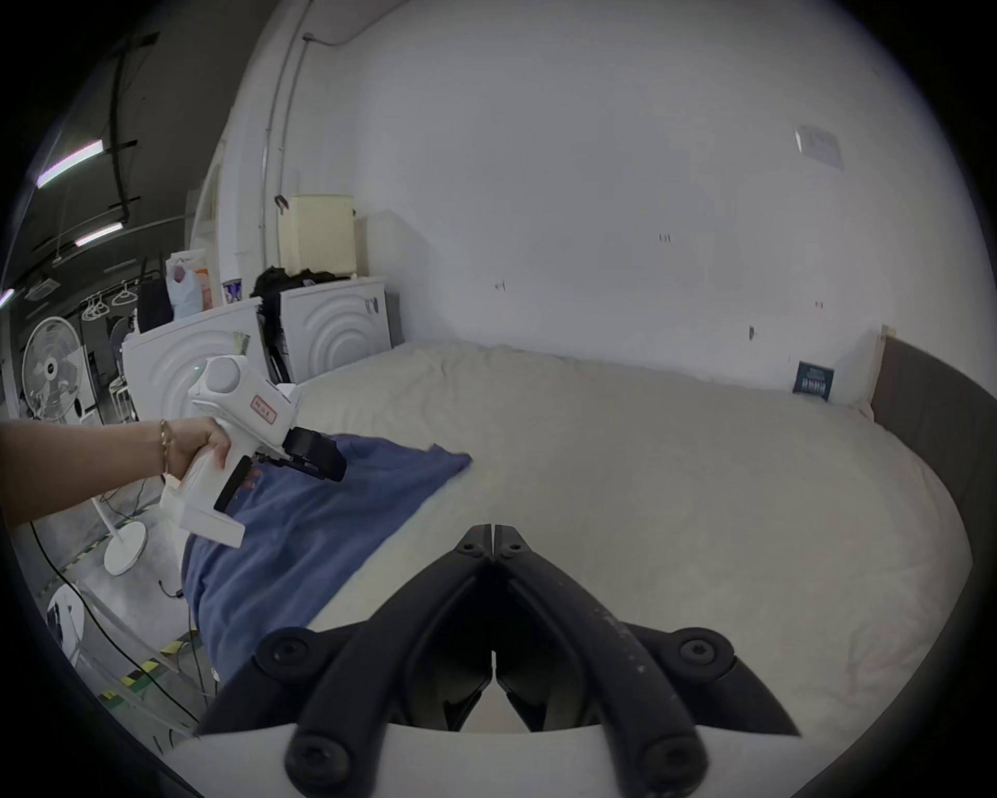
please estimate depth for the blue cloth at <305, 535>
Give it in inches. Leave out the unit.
12.1
